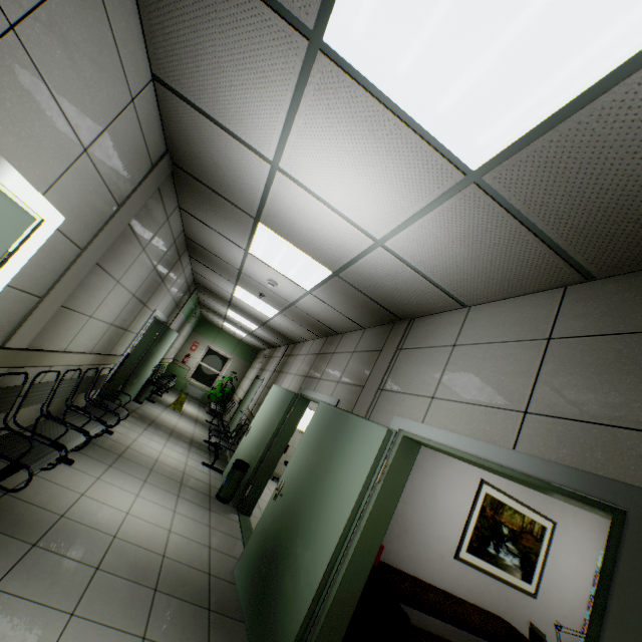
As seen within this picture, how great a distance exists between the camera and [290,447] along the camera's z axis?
898 centimetres

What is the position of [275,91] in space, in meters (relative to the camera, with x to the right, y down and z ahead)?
(-0.26, -1.30, 1.82)

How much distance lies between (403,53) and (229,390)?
528 inches

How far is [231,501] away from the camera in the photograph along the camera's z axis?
5426 millimetres

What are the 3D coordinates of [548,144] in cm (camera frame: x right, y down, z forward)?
(97, -76, 138)

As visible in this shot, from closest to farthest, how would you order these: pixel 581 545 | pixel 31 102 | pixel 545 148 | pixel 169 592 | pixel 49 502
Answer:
1. pixel 545 148
2. pixel 31 102
3. pixel 169 592
4. pixel 49 502
5. pixel 581 545

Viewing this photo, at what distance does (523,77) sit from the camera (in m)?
1.22

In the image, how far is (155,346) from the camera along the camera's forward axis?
303 inches

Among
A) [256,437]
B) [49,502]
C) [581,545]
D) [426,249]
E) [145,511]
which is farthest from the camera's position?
[256,437]

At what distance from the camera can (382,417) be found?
3053 millimetres

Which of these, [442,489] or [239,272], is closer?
[442,489]

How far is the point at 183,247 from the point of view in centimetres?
534

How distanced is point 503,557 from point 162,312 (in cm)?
685

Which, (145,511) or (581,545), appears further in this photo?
(581,545)

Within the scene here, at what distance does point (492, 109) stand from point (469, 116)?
93mm

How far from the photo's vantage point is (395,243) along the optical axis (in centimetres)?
252

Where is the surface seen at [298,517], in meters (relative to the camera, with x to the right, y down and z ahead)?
(-0.21, 1.85, 3.03)

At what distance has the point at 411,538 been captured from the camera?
3383 mm

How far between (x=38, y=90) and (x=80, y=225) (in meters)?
1.10

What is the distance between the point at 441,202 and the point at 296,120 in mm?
1006

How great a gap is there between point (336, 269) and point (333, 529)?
93.8 inches

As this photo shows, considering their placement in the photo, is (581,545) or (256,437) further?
(256,437)

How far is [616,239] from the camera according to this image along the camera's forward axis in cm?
160
